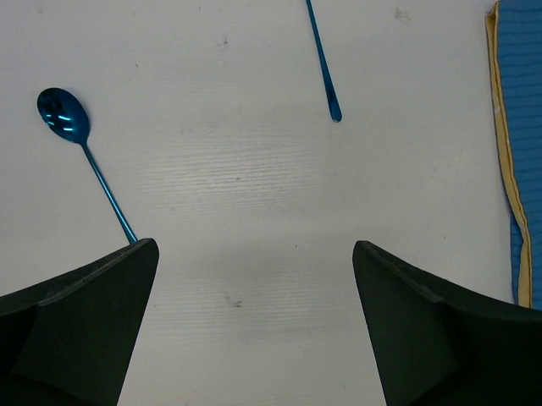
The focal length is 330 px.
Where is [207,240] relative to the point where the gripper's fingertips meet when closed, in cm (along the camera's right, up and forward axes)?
(-5.7, -1.6, 19.1)

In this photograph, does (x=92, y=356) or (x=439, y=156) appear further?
(x=439, y=156)

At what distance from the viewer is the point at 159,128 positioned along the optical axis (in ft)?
1.112

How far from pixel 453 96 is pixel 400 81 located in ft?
0.201

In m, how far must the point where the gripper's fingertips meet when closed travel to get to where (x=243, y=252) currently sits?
0.196

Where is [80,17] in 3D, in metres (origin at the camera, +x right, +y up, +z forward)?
(-0.192, 0.196, 0.335)

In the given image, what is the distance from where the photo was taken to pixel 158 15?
340mm

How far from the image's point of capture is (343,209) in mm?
348

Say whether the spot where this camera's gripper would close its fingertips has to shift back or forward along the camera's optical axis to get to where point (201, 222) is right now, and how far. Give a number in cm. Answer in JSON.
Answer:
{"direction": "forward", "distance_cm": 19.1}

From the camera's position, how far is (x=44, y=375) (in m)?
0.075

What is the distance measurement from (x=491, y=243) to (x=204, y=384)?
0.341 m

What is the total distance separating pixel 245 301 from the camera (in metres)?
0.342

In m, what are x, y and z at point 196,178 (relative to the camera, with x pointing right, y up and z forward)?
(-0.073, 0.031, 0.340)

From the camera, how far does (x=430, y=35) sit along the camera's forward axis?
0.355m

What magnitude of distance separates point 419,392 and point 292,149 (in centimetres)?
28.3

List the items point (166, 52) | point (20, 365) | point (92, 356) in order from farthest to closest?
point (166, 52), point (92, 356), point (20, 365)

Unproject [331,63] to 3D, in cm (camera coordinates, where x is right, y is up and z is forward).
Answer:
(6.8, 15.3, 34.9)

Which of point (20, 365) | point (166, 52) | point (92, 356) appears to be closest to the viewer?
point (20, 365)

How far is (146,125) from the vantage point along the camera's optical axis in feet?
1.109

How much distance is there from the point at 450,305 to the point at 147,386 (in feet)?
1.142

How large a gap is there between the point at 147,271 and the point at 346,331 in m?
0.268

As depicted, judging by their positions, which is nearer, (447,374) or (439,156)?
(447,374)

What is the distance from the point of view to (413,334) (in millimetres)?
89

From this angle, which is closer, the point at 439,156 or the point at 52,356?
the point at 52,356

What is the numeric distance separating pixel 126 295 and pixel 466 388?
0.104 metres

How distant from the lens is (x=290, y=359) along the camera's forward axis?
343 millimetres

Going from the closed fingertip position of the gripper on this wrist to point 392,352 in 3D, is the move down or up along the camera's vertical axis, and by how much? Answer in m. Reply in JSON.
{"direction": "down", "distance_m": 0.029}
